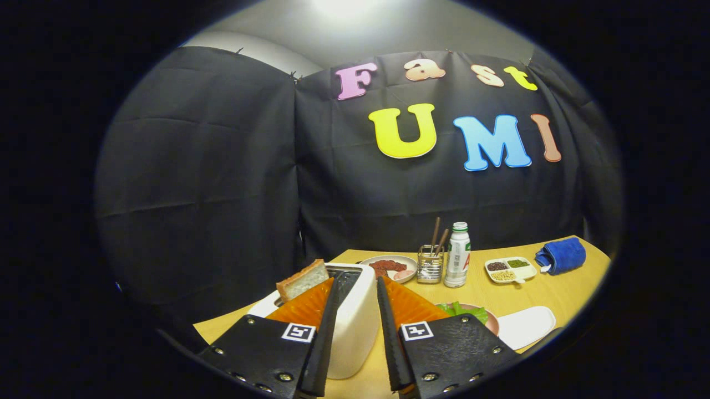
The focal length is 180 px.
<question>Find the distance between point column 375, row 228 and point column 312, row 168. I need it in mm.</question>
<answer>500 millimeters</answer>
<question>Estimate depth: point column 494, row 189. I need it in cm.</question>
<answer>63 centimeters</answer>
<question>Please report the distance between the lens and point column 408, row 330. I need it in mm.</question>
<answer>61 millimeters</answer>
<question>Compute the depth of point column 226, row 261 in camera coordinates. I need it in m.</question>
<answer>0.58 meters</answer>
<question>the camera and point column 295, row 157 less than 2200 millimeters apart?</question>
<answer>yes</answer>
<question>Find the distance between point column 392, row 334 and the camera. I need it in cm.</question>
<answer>6 centimeters</answer>
